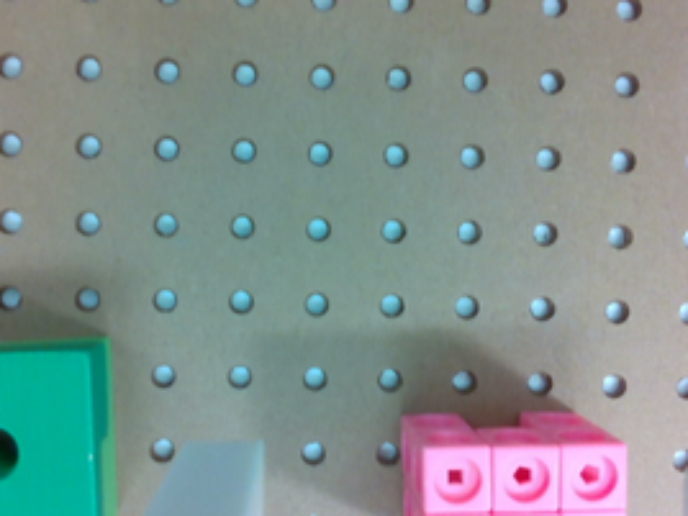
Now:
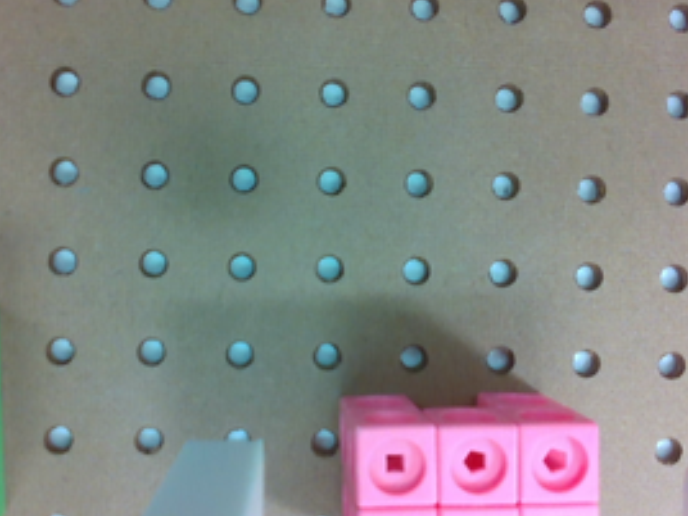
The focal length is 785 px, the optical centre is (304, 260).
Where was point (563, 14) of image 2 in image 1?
[596, 85]
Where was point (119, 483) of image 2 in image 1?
hidden
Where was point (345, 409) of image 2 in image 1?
[407, 427]
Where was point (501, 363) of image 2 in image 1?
[540, 384]
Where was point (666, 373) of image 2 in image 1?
[683, 394]
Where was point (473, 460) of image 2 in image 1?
[521, 474]
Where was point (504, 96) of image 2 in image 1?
[544, 154]
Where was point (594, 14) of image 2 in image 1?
[624, 83]
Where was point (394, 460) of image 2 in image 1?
[454, 474]
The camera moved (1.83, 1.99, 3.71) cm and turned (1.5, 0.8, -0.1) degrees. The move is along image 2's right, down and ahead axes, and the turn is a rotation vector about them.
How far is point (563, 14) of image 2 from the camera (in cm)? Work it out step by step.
Match in image 1: (596, 85)
Lens distortion: small
Corrected for the turn = (596, 85) rotated by (-1.5, -0.8, 0.1) degrees = (582, 108)
Disparity in y = 108 - 14 = 94 px
Pixels from centre = 108 - 260 = -152 px
Depth = (focal length × move down - pixels from centre × move ahead) / disparity = (785 × 1.99 - (-152) × 3.71) / 94 = (1562.15 - (-563.92)) / 94 = 2126.07 / 94 = 22.6 cm
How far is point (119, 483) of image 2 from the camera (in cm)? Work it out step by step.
Match in image 1: hidden, so can't triangulate
Depth by eye ≈ 22.6 cm
